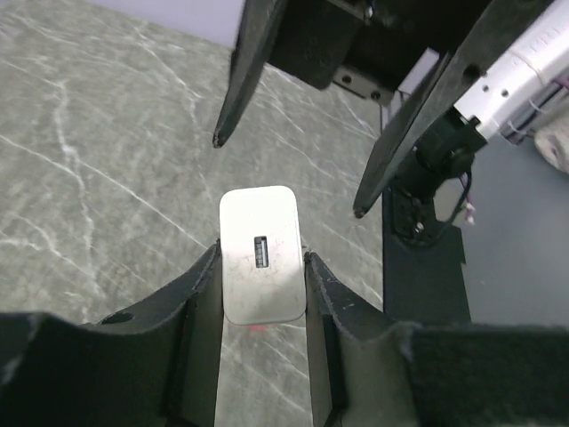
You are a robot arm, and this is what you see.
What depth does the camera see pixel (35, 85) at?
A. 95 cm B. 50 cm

B

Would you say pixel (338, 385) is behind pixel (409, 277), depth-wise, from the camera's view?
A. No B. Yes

A

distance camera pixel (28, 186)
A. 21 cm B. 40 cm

B

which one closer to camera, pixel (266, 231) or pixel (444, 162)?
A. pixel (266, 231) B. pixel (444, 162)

A

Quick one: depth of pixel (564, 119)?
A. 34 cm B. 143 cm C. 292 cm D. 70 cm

D

